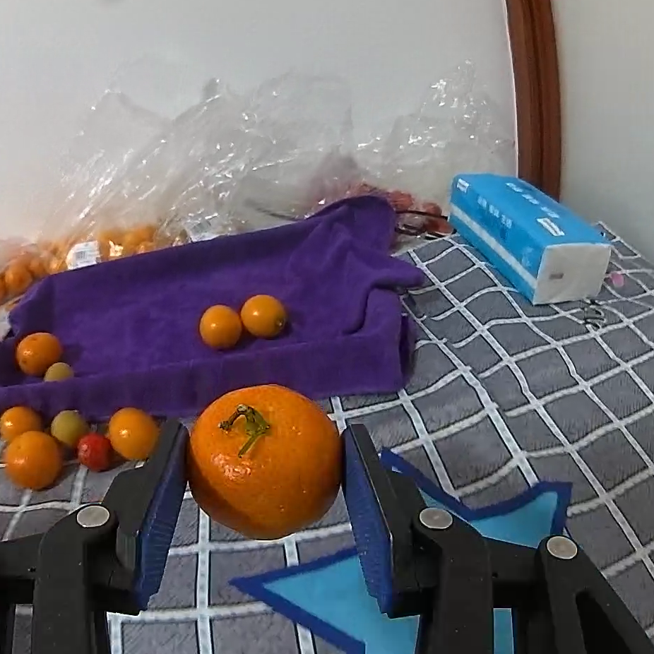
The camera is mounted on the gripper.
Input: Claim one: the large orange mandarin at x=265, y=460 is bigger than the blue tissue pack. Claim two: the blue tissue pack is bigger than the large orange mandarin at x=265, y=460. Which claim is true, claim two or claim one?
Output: claim two
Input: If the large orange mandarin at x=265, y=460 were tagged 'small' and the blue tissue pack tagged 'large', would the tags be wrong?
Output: no
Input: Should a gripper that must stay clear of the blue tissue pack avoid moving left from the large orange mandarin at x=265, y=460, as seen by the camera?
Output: no
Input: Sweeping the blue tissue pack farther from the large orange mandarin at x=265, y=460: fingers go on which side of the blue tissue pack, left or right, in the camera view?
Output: left
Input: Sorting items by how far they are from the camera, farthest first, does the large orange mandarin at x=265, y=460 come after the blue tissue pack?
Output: yes
